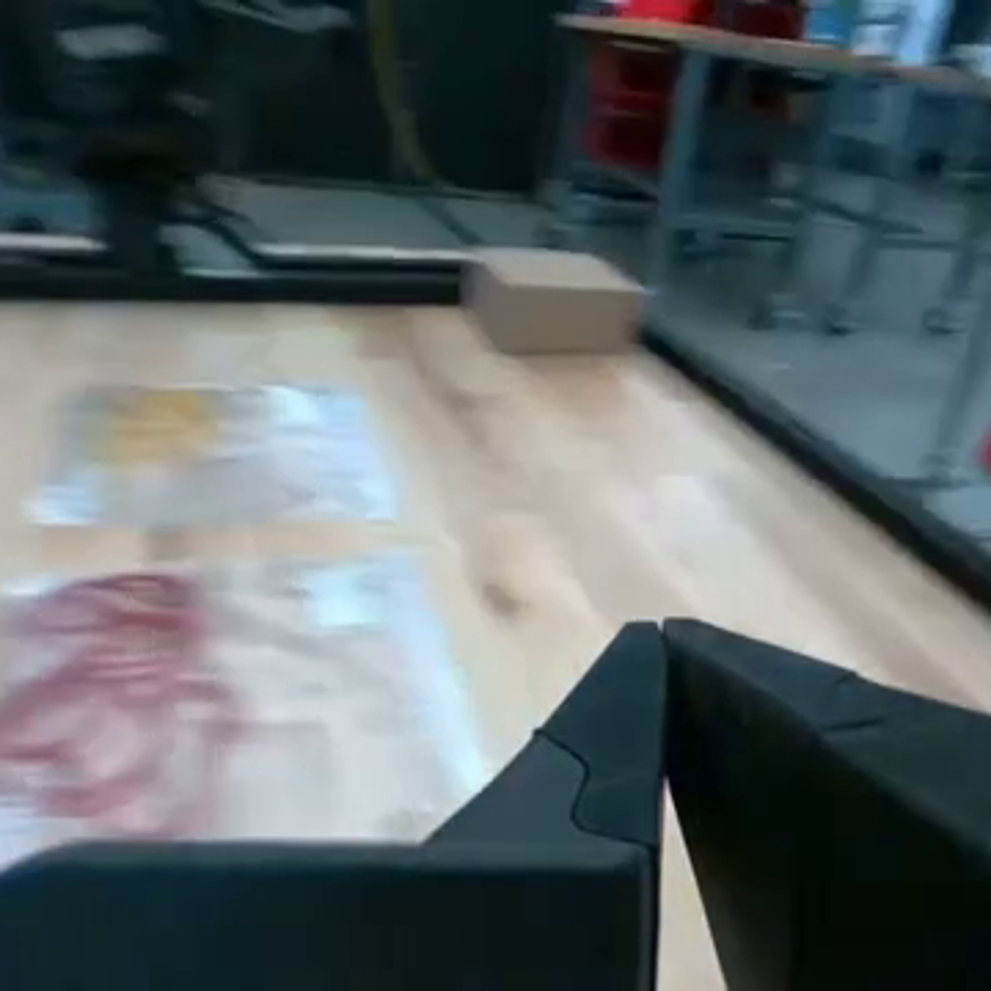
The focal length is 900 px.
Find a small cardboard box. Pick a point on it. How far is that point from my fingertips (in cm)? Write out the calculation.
Where the fingertips would meet: at (660, 652), depth: about 10.9 cm
Small cardboard box: at (554, 304), depth: about 65.3 cm
Ahead = object depth - fingertip depth = 65.3 - 10.9 = 54.4 cm
Right of the fingertips: about -2.5 cm
Down from the fingertips: about -16.2 cm
Straight-line distance = sqrt(ahead^2 + right^2 + down^2) = sqrt(54.4^2 + (-2.5)^2 + (-16.2)^2) = 56.8 cm
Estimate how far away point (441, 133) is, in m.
3.92
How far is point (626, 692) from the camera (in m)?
0.08
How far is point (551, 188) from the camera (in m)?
3.94
